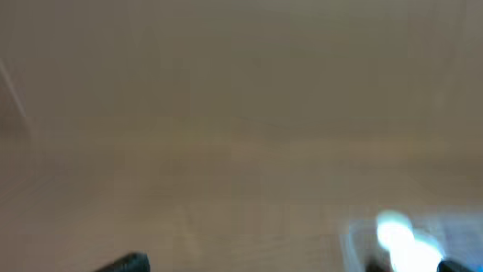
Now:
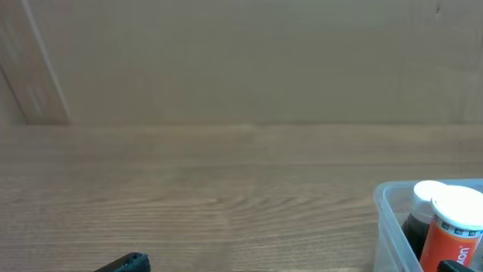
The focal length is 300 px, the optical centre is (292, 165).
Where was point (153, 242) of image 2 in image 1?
out of view
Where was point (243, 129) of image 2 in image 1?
[215, 145]
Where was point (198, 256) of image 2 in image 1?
out of view
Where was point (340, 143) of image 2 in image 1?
[310, 162]
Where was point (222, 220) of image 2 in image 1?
[193, 250]
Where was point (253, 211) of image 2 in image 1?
[224, 239]
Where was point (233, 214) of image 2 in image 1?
[204, 243]
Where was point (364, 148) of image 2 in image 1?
[333, 167]
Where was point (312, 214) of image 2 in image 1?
[282, 241]
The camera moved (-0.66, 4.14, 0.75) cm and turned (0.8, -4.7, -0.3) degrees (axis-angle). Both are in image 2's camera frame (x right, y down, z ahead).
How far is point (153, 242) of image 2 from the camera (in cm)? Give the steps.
Match in image 1: out of view, so can't triangulate
Depth by eye ≈ 33.2 cm
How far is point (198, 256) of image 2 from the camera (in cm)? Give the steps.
Match in image 1: out of view, so can't triangulate
Depth by eye ≈ 31.5 cm
